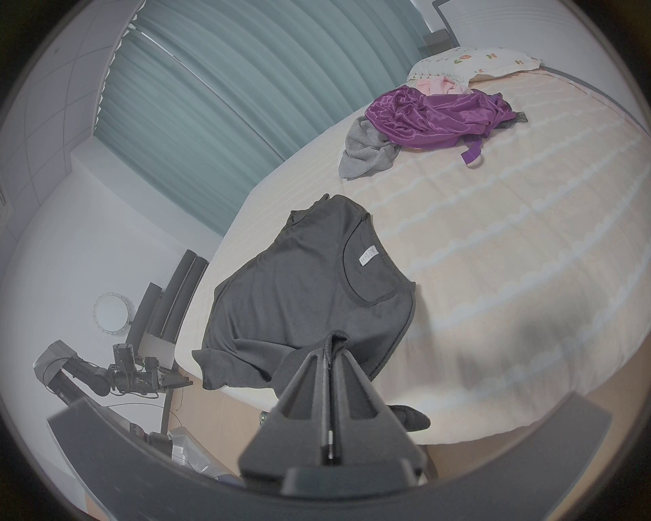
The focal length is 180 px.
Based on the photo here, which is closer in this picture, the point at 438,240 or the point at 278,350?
the point at 438,240

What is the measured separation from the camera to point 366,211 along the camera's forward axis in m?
0.323

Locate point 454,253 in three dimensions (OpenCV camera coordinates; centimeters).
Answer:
(16.0, -0.9, 18.7)

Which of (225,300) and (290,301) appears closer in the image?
(290,301)

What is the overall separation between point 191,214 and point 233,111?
65.16 inches

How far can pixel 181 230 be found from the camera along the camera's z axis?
1.989 metres

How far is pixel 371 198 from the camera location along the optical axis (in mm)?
343

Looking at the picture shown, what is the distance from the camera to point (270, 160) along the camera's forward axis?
1.564 m

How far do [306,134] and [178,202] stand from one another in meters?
2.036

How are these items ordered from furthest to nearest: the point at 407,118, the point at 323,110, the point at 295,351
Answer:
the point at 323,110
the point at 407,118
the point at 295,351

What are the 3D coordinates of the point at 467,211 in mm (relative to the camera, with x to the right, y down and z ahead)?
(198, -69, 198)

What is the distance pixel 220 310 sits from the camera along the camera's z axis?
1.623 feet

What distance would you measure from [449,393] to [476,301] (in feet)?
0.314

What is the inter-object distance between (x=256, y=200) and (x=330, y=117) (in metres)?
0.964

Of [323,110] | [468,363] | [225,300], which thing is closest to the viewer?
[468,363]

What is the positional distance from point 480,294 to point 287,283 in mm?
319

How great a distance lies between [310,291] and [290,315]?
0.055m

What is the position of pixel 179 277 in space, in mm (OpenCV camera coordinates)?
(-1823, 210, 1798)

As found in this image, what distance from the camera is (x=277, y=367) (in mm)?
253

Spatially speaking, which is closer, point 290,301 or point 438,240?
point 438,240

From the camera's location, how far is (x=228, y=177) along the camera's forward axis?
5.662 feet

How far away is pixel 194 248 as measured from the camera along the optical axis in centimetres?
214.9

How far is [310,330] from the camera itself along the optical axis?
251 millimetres
